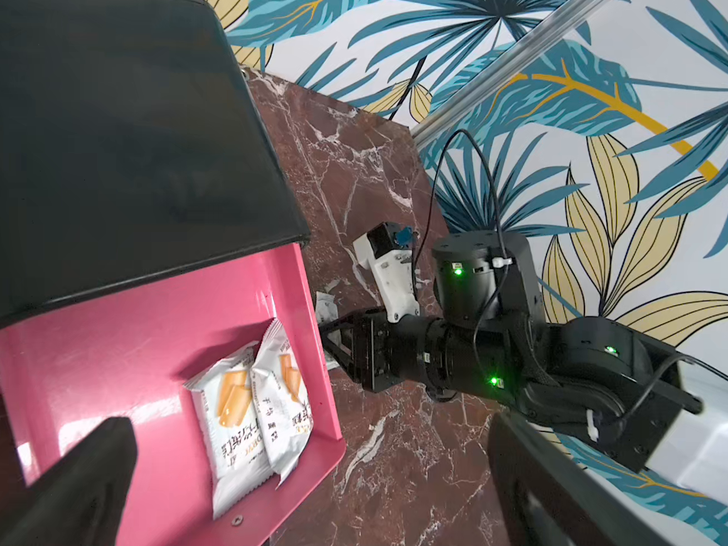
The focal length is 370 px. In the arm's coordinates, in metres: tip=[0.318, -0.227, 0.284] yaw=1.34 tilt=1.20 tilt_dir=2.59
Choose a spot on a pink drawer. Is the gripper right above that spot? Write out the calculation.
Pink drawer: at (125, 347)
Where the gripper would land: (174, 457)
Offset right in the picture ≈ -0.017 m
Offset up in the picture ≈ 0.052 m
Picture right, in the arm's axes = (cos(yaw), sin(yaw)) = (cos(1.34), sin(1.34)) = (0.229, 0.973)
Picture up, in the arm's axes = (-sin(yaw), cos(yaw)) = (-0.973, 0.229)
Move = offset right · picture right + offset up · picture up = -0.017 · (0.229, 0.973) + 0.052 · (-0.973, 0.229) = (-0.054, -0.005) m
Goal = tip + move = (0.318, -0.227) + (-0.054, -0.005) = (0.264, -0.232) m
Distance to move = √((-0.054)² + (-0.005)²) = 0.054 m
Lined up (within 0.02 m)? 0.054 ≥ 0.02, so no
